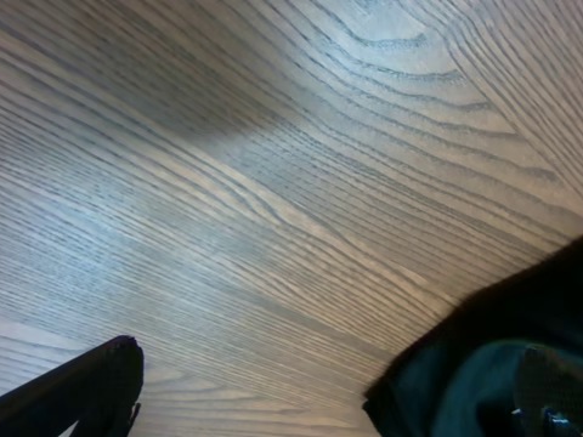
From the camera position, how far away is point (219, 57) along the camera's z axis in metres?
0.200

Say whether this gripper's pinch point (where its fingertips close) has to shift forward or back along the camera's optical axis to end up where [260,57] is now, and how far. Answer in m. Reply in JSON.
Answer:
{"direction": "forward", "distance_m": 0.108}

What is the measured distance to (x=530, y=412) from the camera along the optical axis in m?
0.084

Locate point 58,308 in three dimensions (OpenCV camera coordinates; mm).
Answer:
(-146, 57, 263)

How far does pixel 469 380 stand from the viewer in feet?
1.043

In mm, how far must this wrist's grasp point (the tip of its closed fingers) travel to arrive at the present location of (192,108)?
159

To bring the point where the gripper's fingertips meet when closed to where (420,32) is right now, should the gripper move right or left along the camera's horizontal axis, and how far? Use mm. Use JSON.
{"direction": "right", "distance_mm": 60}

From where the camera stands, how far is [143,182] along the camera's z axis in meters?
0.228

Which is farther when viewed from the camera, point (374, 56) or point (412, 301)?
point (412, 301)

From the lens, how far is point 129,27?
0.190 metres

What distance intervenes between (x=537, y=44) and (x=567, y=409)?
8.63 inches

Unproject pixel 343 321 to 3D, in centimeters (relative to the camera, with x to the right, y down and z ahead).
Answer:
(4.1, 8.0, 30.4)

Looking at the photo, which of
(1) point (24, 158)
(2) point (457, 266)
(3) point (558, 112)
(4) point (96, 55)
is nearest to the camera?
(4) point (96, 55)

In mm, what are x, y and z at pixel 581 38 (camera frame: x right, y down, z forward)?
(172, -107, 215)

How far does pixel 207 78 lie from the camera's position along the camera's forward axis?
205 mm

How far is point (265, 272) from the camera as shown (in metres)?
0.270

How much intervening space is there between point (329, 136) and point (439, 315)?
185 millimetres

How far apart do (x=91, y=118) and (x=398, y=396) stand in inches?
12.23

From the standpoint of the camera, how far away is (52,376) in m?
0.074

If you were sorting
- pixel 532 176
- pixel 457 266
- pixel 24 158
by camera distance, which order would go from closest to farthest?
1. pixel 24 158
2. pixel 532 176
3. pixel 457 266

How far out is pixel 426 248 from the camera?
279 millimetres

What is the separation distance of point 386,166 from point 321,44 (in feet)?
0.271

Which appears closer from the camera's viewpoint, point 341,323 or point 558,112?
point 558,112

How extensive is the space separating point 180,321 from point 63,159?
5.02 inches

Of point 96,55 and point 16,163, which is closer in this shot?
point 96,55

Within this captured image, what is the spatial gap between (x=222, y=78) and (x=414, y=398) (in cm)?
29.5

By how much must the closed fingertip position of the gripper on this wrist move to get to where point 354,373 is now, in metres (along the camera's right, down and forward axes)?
(0.045, 0.100, 0.243)
